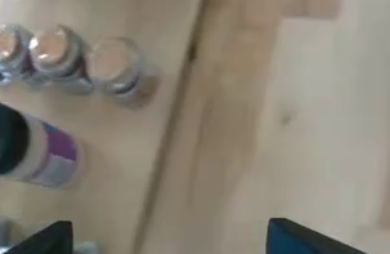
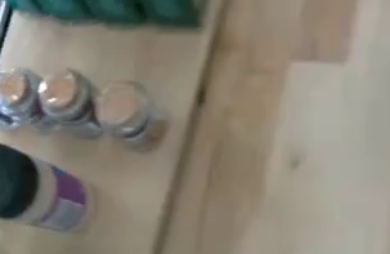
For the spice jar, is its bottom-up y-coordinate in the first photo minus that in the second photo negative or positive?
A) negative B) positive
B) positive
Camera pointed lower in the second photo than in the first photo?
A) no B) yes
A) no
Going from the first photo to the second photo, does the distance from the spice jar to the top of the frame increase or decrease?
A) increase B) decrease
A) increase
